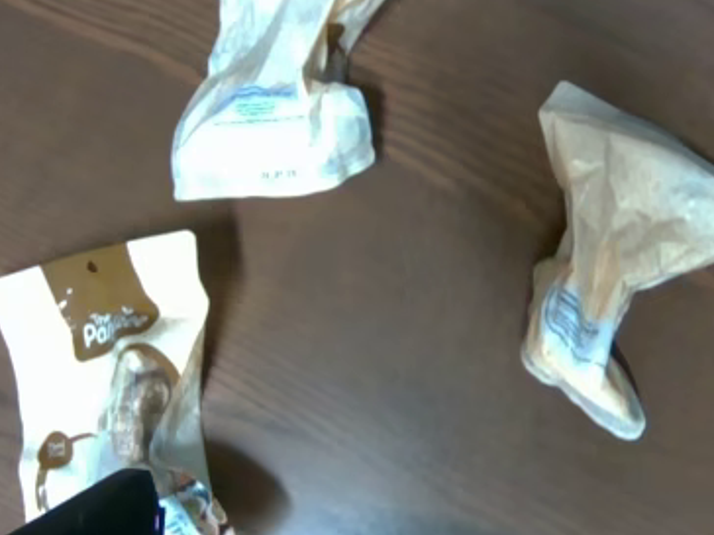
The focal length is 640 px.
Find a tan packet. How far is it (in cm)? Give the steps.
Location: (101, 310)
Opposite edges: (22, 455), (199, 421)
Apparent size = √((199 − 22)² + (455 − 421)²) = 180 px
True size ≈ 11.1 cm
Depth = focal length × true size / apparent size = 640 × 11.1 / 180 = 39.5 cm
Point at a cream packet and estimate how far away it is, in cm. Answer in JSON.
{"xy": [663, 214], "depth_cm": 37.4}
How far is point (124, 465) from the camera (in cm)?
35.1
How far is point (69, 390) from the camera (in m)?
0.394
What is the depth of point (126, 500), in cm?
8.6
